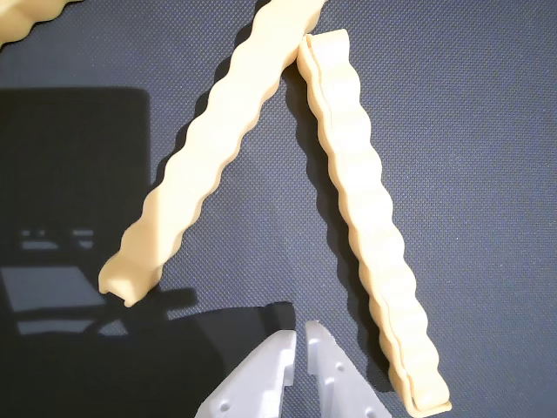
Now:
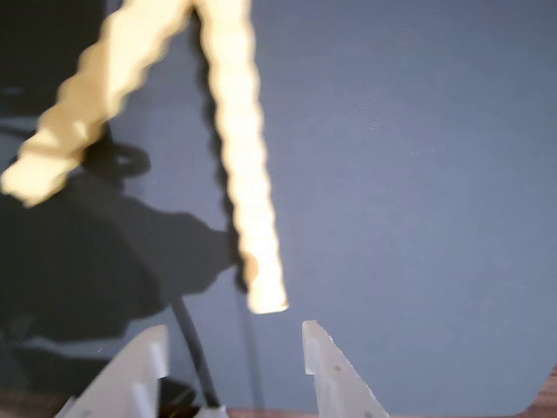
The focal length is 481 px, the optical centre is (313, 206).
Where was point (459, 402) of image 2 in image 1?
out of view
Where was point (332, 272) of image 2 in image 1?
[488, 347]
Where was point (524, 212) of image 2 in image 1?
out of view
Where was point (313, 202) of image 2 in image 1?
[463, 273]
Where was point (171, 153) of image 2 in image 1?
[295, 240]
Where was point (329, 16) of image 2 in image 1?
[443, 63]
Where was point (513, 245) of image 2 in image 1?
out of view
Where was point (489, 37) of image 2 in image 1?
out of view
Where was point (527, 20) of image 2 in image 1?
out of view
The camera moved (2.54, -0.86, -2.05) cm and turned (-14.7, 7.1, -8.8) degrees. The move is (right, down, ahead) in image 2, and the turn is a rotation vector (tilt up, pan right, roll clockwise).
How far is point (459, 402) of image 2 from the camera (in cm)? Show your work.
Same point in image 1: out of view, so can't triangulate
Depth ≈ 19.2 cm
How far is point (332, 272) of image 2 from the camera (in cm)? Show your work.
Same point in image 1: (488, 347)
Lens distortion: too large to triangulate
Depth ≈ 16.4 cm
